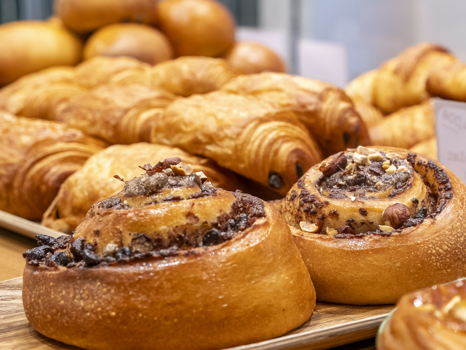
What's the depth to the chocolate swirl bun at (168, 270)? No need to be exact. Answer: 30 cm
